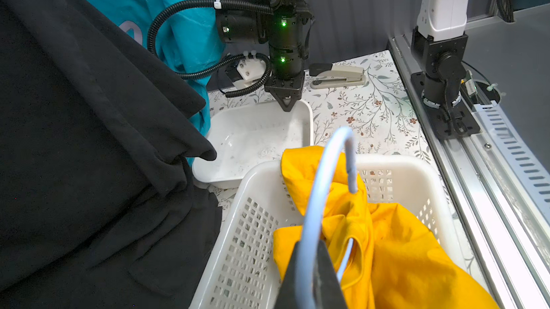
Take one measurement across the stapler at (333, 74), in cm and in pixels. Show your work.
Actual size ≈ 13.3 cm
Endpoints: (313, 76), (363, 72)
Size in the image = √((363 - 313)² + (76 - 72)²) = 50 px
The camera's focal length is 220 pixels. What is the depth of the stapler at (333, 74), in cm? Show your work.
Distance from the camera = focal length · actual size / size in the image = 220 · 13.3 / 50 = 58.5 cm
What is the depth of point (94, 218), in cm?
28.4
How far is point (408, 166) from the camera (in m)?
0.281
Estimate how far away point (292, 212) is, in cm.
37.6
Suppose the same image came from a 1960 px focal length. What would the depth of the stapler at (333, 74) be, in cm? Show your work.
Distance from the camera = focal length · actual size / size in the image = 1960 · 13.3 / 50 = 521.4 cm
